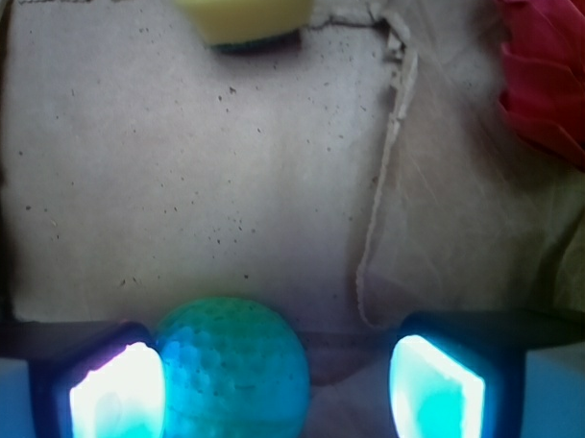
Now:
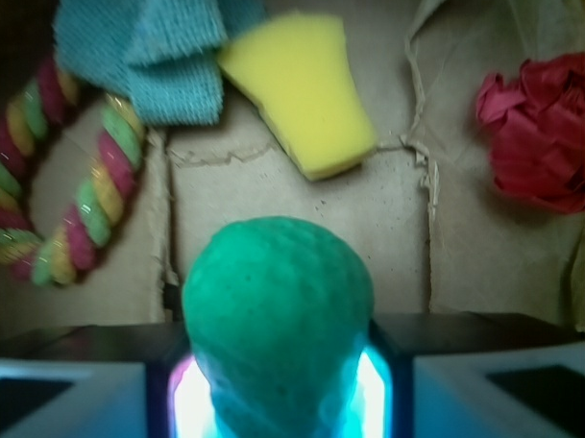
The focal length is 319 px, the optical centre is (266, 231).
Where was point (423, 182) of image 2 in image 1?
[389, 83]
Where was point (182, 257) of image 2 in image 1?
[2, 143]
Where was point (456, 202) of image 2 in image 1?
[431, 126]
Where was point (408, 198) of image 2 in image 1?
[362, 108]
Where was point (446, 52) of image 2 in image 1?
out of view
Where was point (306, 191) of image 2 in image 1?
[209, 68]
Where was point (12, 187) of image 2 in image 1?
out of view
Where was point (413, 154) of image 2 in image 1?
[385, 37]
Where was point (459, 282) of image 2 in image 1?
[407, 246]
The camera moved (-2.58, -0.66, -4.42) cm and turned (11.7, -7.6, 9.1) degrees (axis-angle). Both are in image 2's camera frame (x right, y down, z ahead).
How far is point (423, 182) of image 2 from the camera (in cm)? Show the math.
Same point in image 1: (389, 83)
Lens distortion: small
Without the rotation = (389, 83) rotated by (-11.7, 7.6, -9.1) degrees = (409, 130)
Disparity in y = 130 − 182 = -52 px
Pixels from centre = 130 − 231 = -101 px
Depth = (focal length × move down − pixels from centre × move ahead) ÷ disparity = (319 × (-0.66) − (-101) × (-4.42)) ÷ (-52) = (-210.54 − 446.42) ÷ (-52) = -656.96 ÷ (-52) = 12.6 cm
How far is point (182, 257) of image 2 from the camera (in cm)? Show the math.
Same point in image 1: (2, 143)
Lens distortion: too large to triangulate
Depth ≈ 13.6 cm
